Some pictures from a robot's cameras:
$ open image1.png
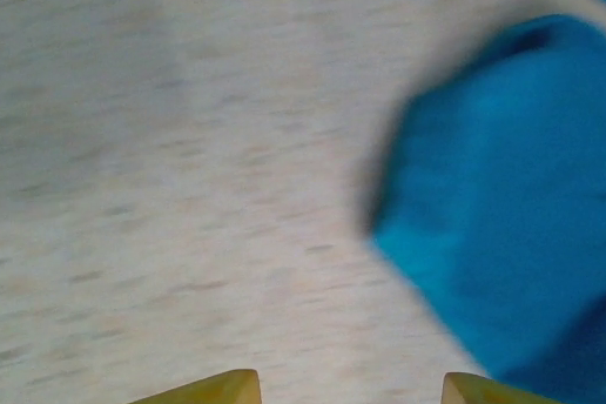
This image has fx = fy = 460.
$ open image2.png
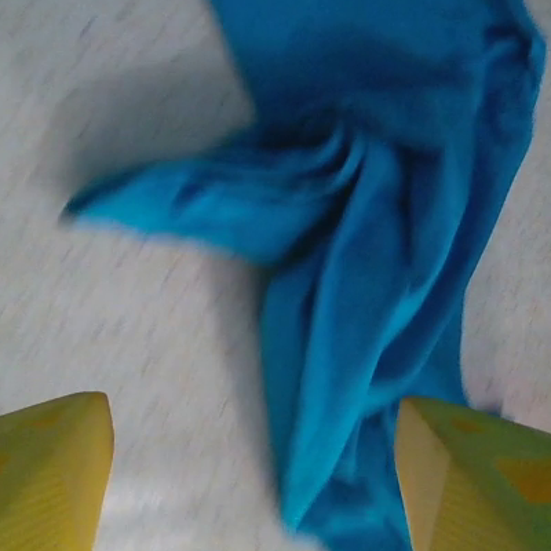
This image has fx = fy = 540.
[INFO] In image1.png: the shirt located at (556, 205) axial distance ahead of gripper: 14.3 centimetres.
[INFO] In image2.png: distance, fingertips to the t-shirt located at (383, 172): 15.8 centimetres.
